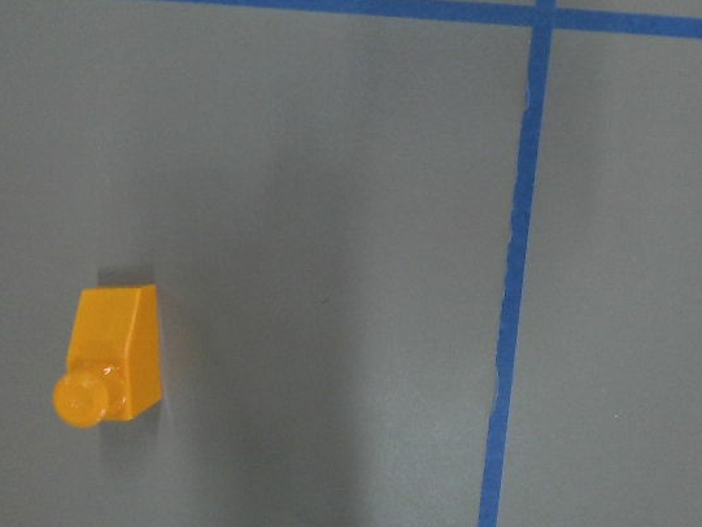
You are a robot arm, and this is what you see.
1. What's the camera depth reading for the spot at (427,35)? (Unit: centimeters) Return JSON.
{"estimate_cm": 30.6}
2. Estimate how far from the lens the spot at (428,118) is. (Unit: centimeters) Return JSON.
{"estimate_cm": 30.9}
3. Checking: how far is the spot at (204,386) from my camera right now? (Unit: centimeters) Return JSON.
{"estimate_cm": 33.0}
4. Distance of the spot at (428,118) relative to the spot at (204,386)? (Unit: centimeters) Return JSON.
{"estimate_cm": 18.7}
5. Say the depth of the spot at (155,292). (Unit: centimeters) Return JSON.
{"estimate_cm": 32.8}
